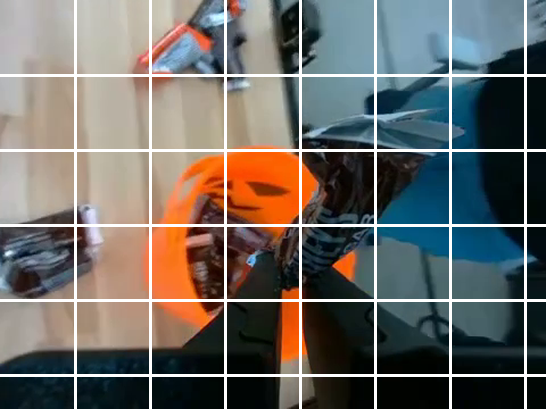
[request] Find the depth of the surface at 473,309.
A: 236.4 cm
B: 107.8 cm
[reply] A
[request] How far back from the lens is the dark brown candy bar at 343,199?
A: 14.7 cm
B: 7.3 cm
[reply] B
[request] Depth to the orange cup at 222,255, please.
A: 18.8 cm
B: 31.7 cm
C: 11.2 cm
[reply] B
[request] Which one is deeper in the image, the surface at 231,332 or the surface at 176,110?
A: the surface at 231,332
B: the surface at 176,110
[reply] B
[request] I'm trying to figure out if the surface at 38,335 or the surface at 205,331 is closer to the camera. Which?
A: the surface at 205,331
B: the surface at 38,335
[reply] A
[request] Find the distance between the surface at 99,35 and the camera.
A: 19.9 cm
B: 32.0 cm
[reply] B
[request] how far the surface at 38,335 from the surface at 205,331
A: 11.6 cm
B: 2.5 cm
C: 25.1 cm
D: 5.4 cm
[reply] C
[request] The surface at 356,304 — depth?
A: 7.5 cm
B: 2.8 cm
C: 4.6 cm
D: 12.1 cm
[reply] A
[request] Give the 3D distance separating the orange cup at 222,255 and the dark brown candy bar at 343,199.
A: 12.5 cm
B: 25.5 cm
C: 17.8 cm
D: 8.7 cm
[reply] B
